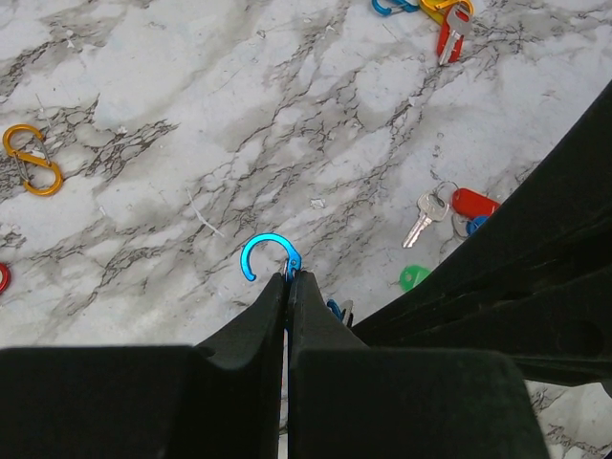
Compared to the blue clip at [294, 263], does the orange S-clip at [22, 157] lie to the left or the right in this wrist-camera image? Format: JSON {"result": "left"}
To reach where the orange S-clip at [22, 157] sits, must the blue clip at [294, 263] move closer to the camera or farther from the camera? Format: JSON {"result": "farther"}
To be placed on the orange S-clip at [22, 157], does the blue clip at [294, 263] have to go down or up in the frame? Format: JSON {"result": "up"}
